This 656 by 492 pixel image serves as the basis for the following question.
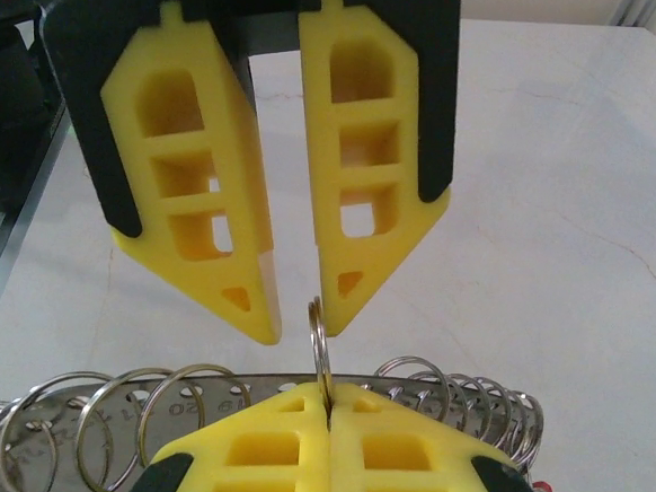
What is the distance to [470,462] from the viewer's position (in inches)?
2.43

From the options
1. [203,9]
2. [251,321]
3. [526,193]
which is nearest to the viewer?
[203,9]

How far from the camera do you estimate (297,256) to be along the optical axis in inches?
11.10

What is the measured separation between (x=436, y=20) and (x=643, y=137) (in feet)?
1.512

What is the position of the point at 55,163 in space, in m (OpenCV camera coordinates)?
(-0.198, -0.060, 0.318)

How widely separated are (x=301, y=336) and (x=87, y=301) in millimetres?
122

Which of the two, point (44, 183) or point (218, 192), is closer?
point (218, 192)

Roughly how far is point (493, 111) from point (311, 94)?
0.405m

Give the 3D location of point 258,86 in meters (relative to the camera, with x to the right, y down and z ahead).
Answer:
(-0.065, -0.149, 0.414)

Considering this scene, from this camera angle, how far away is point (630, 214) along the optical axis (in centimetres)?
34.3

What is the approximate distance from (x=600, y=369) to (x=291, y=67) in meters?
0.369

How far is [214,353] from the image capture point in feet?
0.764

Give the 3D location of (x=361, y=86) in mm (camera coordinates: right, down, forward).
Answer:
(6, -29, 80)

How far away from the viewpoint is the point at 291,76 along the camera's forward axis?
431 mm

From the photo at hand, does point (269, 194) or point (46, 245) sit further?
point (269, 194)

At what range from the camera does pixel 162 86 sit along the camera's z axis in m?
0.075

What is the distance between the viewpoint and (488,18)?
0.654 metres

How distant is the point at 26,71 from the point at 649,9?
0.803 metres

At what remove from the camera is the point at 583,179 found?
1.206 ft

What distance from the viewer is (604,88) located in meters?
0.485

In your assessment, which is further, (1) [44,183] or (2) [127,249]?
(1) [44,183]

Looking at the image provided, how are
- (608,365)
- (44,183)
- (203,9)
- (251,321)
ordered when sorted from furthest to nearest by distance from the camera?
(44,183) > (608,365) > (251,321) > (203,9)

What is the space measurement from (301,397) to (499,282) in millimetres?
233
